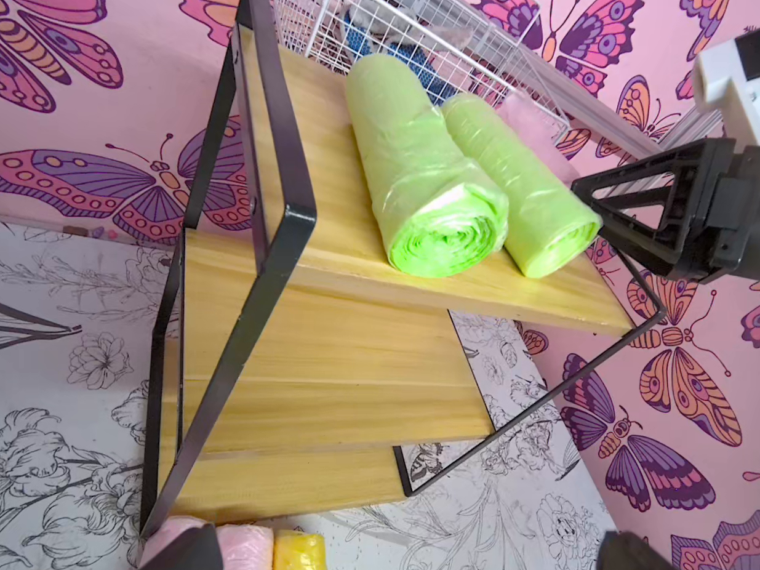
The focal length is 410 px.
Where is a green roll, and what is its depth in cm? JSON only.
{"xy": [438, 204], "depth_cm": 18.0}
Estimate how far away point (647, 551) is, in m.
0.09
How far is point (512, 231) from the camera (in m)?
0.27
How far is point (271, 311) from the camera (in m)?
0.18
